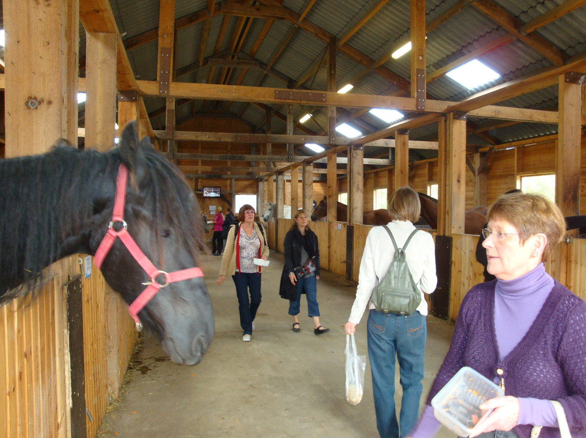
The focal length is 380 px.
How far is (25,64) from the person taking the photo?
145cm

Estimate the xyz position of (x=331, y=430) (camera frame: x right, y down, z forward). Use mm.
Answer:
(260, 1418, 2521)

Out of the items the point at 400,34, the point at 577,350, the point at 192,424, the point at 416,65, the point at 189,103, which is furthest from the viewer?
the point at 189,103

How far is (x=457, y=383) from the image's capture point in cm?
108

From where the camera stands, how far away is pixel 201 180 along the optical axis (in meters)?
20.2

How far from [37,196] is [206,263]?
0.53 metres

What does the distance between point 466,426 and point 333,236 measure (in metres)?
7.55

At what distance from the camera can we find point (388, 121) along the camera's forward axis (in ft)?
38.5

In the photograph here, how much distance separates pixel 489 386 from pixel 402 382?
51.2 inches

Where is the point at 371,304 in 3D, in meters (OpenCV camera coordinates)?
(0.47, 0.52, 2.25)

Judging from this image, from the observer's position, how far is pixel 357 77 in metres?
9.78

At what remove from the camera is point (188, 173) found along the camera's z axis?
56.2ft

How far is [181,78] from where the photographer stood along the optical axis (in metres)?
12.2

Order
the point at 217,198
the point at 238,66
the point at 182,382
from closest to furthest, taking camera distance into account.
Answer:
the point at 182,382 < the point at 238,66 < the point at 217,198

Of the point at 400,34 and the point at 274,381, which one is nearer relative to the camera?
the point at 274,381

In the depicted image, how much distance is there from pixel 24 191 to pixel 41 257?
0.19 m

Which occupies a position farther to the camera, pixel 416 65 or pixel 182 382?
pixel 416 65

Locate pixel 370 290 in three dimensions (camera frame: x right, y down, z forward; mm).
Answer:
(468, 432, 2258)

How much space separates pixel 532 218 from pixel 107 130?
8.28 feet

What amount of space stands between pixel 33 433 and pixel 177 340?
66 cm

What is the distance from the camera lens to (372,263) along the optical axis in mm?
2254

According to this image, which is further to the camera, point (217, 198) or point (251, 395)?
point (217, 198)

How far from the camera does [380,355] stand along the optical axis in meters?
2.19
